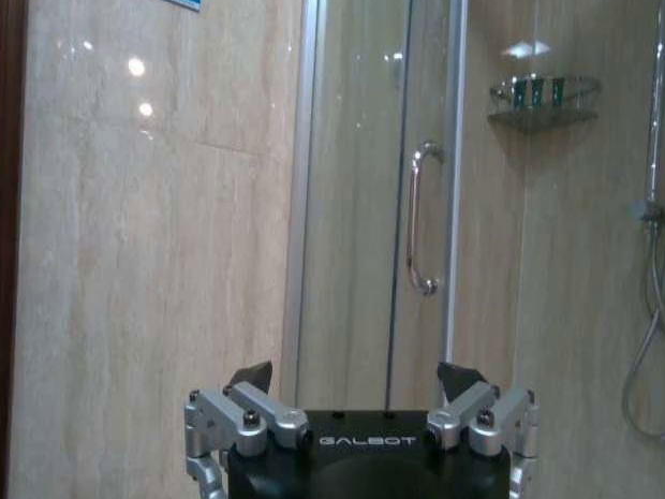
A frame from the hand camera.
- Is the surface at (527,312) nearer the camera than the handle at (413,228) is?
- No.
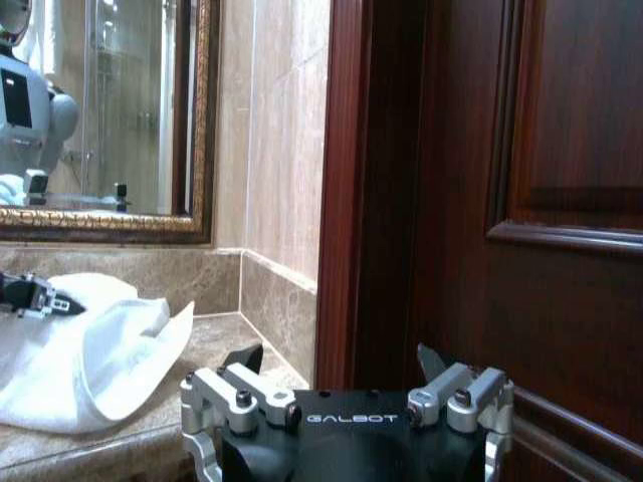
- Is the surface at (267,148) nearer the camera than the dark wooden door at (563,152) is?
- No.
